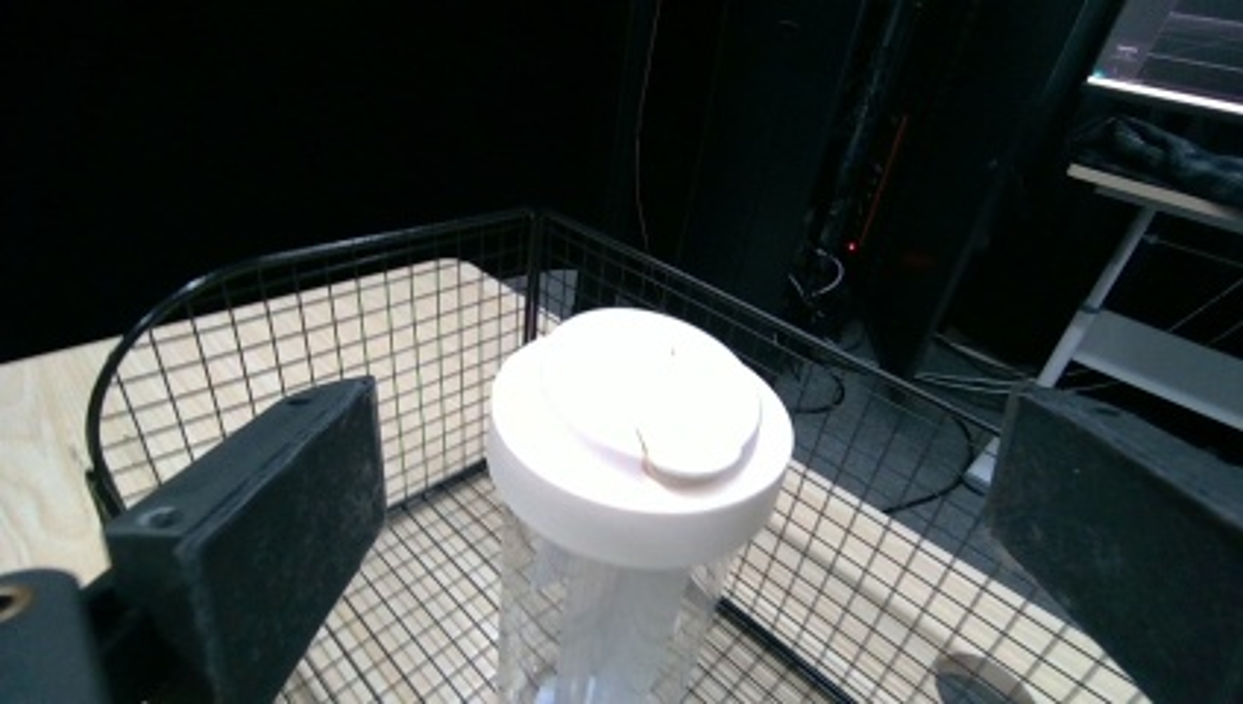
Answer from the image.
From this photo, how wide is the white lid?
[A] 4.0 centimeters
[B] 7.8 centimeters
[C] 15.1 centimeters
[B] 7.8 centimeters
Straight-line distance, the basket at (878, 608) to the white lid at (640, 432)?
[A] 26.9 centimeters
[B] 12.4 centimeters
[C] 5.7 centimeters
[A] 26.9 centimeters
I need to know which of the basket and the white lid is farther from the camera.
[A] the basket
[B] the white lid
[A] the basket
